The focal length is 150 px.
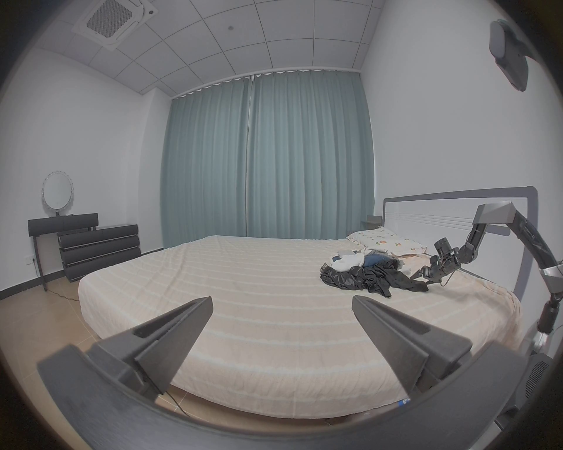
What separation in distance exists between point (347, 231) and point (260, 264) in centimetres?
146.3

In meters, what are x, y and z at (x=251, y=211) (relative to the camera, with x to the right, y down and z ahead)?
(-0.392, -0.186, 2.010)

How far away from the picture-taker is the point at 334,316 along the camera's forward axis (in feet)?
1.34

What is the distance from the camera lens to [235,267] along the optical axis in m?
0.80

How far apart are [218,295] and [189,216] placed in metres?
2.06

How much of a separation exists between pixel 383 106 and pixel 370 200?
1176mm

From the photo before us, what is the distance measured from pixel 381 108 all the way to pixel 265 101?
5.065 feet

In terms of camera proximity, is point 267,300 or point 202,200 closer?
point 267,300

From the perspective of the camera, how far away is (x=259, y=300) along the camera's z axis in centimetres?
50.9

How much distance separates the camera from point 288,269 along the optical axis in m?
0.80

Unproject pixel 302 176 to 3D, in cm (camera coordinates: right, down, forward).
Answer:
(27.5, -61.2, 187.5)

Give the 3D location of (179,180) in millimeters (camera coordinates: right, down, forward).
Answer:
(-1625, -706, 2114)

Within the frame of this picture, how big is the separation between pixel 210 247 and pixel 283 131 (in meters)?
1.69

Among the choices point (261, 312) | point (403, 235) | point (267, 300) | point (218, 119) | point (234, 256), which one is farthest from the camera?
point (218, 119)

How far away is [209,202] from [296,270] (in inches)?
71.28

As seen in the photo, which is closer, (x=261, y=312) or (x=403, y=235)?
(x=261, y=312)

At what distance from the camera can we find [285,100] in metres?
1.78

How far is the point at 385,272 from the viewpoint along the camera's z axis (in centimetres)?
59.6

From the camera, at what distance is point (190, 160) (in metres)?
2.05

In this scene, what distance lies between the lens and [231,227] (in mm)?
2071

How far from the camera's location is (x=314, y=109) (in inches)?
68.90

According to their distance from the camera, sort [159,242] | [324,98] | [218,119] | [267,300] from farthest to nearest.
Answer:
[159,242] → [218,119] → [324,98] → [267,300]
